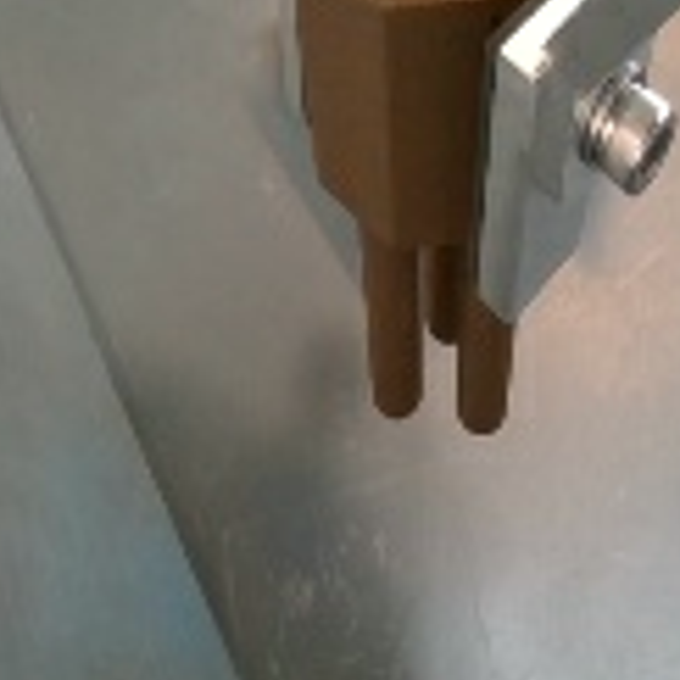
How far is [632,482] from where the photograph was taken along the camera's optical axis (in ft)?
0.94

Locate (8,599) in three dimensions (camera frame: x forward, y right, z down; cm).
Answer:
(22.4, -8.4, 4.9)

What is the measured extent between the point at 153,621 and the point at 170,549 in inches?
0.97

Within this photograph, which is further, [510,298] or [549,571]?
[549,571]

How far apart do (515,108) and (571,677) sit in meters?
0.19

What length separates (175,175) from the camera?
36.4 cm

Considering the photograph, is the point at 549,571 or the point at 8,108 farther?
the point at 8,108

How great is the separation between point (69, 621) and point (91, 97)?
212 mm

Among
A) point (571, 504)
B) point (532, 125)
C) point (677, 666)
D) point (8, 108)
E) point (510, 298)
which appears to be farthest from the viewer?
point (8, 108)

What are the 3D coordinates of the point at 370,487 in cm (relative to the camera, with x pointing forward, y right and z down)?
(29.3, 1.1, 3.7)

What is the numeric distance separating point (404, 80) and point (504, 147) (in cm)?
1.8

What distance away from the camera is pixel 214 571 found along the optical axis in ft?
0.93

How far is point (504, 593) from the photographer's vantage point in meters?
0.27

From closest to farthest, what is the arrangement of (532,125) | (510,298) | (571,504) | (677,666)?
1. (532,125)
2. (510,298)
3. (677,666)
4. (571,504)

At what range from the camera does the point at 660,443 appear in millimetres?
293

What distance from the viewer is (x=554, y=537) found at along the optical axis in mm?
280

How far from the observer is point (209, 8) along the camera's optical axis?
16.22 inches

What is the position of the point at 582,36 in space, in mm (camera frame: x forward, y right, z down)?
(102, 29, -27)

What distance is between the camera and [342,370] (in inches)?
12.40

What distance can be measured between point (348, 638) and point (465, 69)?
0.585 ft

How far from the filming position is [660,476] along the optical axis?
287mm

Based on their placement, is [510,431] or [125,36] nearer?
[510,431]

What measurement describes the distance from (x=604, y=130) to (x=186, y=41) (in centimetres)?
32.7
